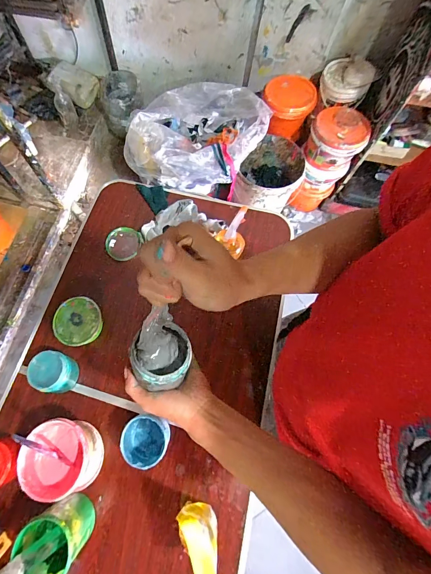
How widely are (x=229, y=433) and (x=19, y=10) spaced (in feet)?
5.438

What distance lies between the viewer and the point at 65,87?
1.481 metres

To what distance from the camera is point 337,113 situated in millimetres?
1269

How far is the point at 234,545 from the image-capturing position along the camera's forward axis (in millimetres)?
666

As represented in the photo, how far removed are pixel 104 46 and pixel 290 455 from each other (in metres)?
1.876

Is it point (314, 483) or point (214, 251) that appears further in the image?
point (314, 483)

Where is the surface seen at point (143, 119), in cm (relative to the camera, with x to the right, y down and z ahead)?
(-31.9, -74.5, 125.0)

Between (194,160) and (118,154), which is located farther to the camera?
(118,154)

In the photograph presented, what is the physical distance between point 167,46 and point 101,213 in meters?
1.075

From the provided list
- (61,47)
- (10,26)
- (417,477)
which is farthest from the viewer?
(61,47)

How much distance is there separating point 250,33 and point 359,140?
637mm

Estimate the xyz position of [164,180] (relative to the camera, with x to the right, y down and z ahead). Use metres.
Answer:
(-0.252, -0.524, 1.416)

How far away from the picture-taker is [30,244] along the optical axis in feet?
4.560

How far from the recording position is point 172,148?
126.6 centimetres

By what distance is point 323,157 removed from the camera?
130.0 cm

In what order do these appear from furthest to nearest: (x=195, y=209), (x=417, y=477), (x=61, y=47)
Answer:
(x=61, y=47)
(x=195, y=209)
(x=417, y=477)

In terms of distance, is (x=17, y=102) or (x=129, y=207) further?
(x=17, y=102)

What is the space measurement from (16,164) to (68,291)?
1241 mm

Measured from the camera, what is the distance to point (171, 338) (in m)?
0.445

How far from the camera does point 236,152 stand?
4.128 feet

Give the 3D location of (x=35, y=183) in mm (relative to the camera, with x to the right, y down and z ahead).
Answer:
(-944, -551, 1460)

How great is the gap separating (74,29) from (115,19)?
0.250 meters

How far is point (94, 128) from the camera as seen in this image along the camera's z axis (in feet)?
5.269
